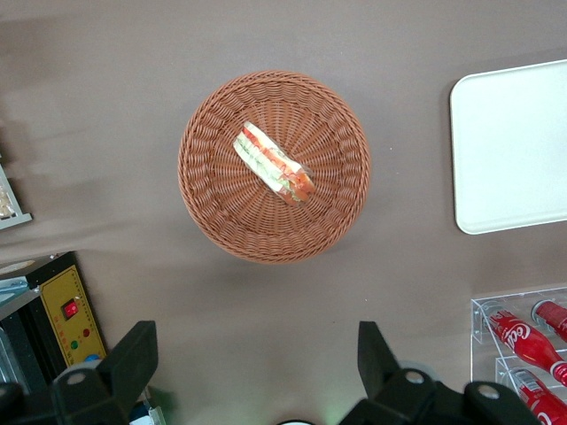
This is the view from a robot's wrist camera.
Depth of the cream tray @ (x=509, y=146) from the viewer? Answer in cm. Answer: 57 cm
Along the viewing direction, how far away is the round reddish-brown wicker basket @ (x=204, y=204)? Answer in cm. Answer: 55 cm
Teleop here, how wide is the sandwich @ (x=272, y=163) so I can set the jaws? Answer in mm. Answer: 46 mm
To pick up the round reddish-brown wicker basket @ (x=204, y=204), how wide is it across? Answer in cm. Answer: 29 cm
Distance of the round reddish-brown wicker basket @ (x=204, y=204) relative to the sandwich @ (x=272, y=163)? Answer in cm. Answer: 15 cm
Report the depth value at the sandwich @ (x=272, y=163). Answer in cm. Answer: 47 cm
